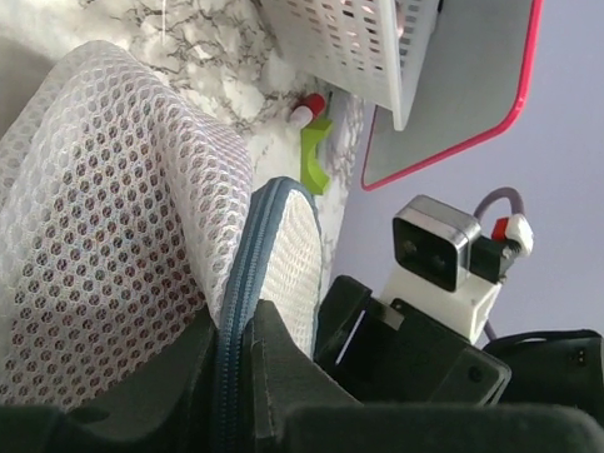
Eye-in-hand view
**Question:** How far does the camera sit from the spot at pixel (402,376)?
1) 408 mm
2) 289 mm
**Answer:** 2

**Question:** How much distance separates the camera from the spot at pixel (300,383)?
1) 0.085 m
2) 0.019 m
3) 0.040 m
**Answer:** 1

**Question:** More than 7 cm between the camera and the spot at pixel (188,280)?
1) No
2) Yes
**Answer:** 2

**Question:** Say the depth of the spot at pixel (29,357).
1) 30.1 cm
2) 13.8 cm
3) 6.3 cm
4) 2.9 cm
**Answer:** 2

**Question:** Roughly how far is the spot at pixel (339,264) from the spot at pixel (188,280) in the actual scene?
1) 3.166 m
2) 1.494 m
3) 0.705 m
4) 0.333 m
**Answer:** 3

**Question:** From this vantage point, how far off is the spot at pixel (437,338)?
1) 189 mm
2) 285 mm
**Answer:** 2

